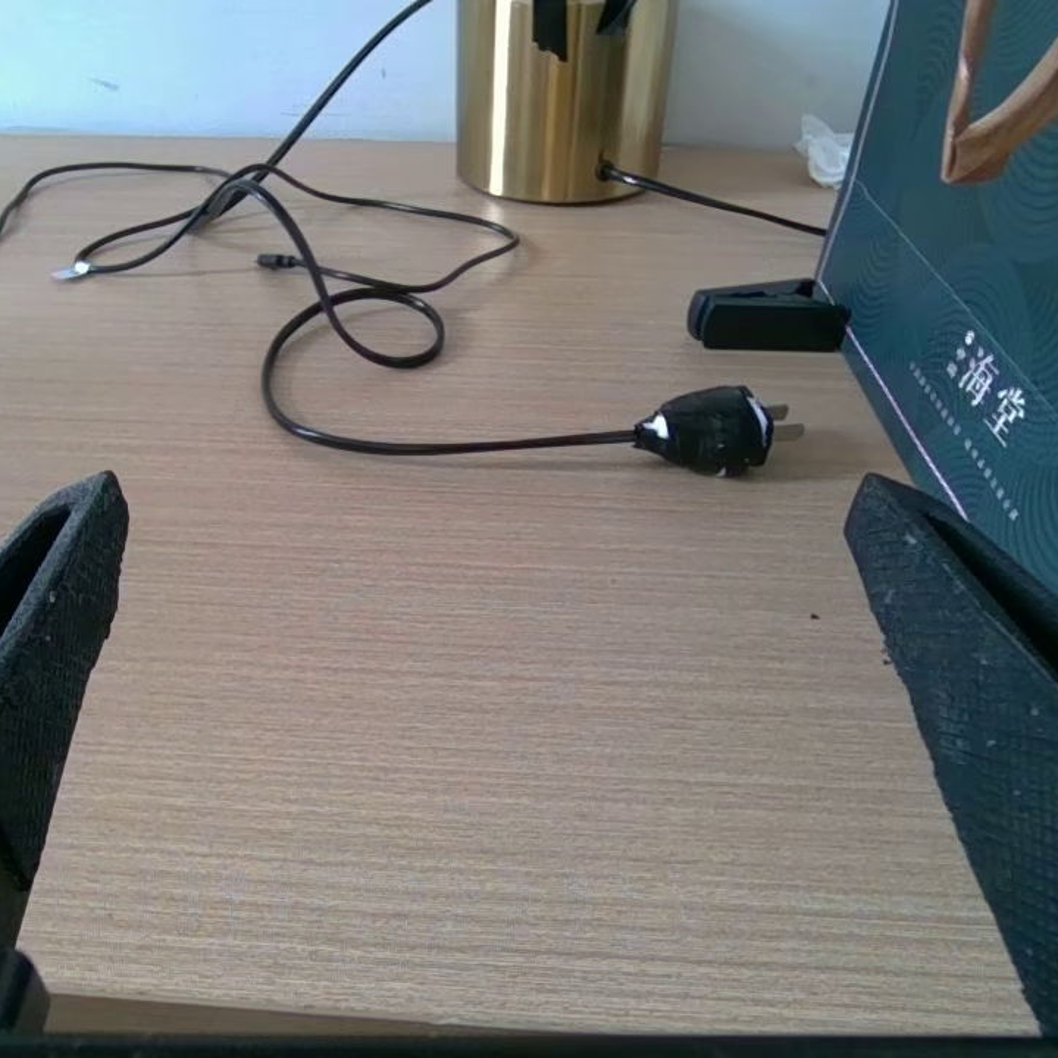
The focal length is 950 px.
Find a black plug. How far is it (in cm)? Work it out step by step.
Location: (713, 431)
Edge pixels: (718, 387), (718, 475)
Size in pixels = 475 - 387 = 88 px
Physical size ≈ 2.9 cm
Depth = focal length · physical size / size in pixels = 950 · 2.9 / 88 = 31.3 cm
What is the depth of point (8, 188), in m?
0.534
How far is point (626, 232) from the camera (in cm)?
48.0
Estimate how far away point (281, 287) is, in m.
0.435
